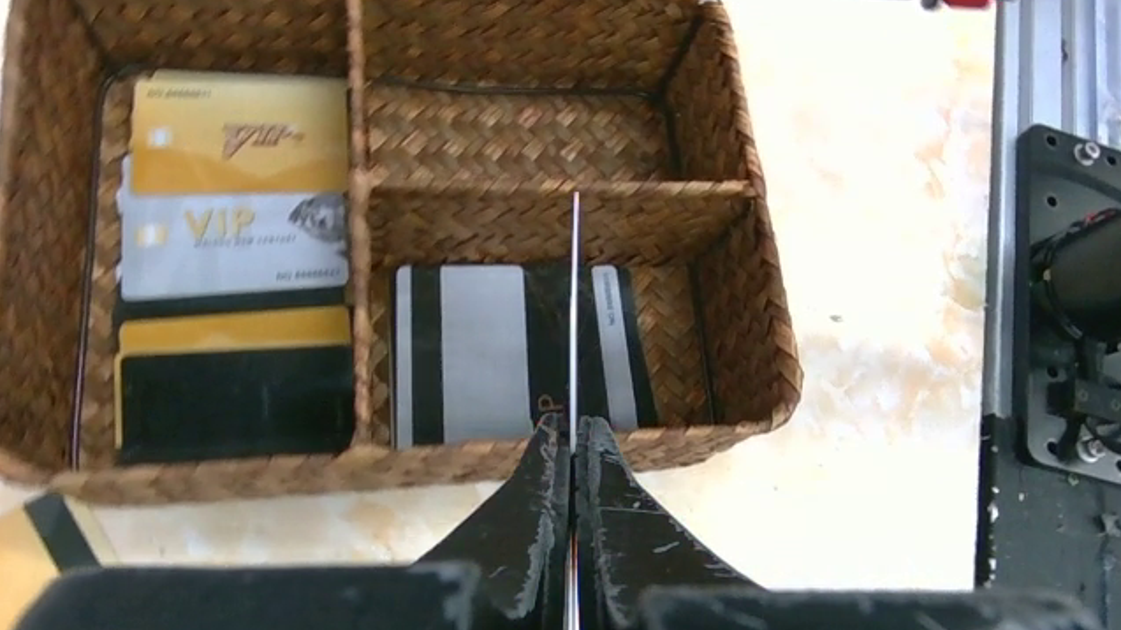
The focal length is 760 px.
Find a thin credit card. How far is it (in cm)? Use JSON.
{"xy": [477, 314], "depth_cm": 32.8}
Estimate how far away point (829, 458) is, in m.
0.358
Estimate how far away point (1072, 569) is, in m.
0.369
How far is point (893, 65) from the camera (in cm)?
43.4
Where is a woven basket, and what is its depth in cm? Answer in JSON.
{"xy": [544, 83], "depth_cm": 37.0}
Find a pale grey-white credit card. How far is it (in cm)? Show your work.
Pixel: (254, 241)
Opposite edges: (233, 196), (233, 293)
Span in pixels = 293 − 196 = 97 px
Real span ≈ 4.1 cm
Distance from the camera = focal length × real span / span in pixels = 760 × 4.1 / 97 = 32.1 cm
